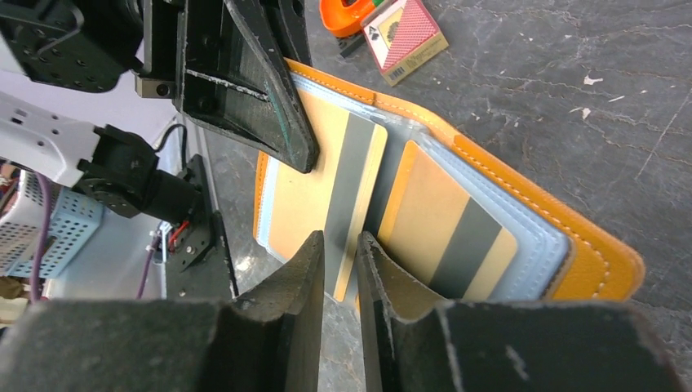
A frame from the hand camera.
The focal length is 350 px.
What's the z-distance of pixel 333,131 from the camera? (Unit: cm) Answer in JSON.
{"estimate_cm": 14.1}
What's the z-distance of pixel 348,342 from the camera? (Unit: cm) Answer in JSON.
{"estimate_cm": 26.9}
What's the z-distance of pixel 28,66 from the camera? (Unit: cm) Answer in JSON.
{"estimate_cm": 24.4}
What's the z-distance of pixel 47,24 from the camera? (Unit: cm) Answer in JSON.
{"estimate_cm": 22.1}
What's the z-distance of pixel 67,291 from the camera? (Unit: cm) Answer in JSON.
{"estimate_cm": 69.9}
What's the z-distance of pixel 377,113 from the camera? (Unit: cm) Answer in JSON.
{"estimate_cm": 12.7}
